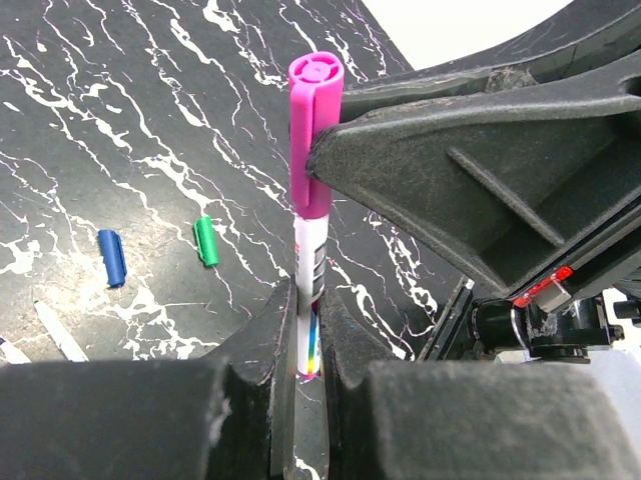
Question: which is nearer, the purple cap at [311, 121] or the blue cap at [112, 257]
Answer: The purple cap

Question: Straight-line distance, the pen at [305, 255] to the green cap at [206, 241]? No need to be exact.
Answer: 22 centimeters

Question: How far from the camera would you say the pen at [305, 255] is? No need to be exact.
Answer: 12 centimeters

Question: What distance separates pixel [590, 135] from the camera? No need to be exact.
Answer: 11 centimeters

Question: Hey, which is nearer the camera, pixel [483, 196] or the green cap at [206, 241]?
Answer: Pixel [483, 196]

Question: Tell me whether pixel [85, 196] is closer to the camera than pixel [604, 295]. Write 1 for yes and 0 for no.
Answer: 1

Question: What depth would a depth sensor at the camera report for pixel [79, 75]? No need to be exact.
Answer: 32 centimeters

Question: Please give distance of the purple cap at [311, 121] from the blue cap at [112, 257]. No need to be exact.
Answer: 25 centimeters

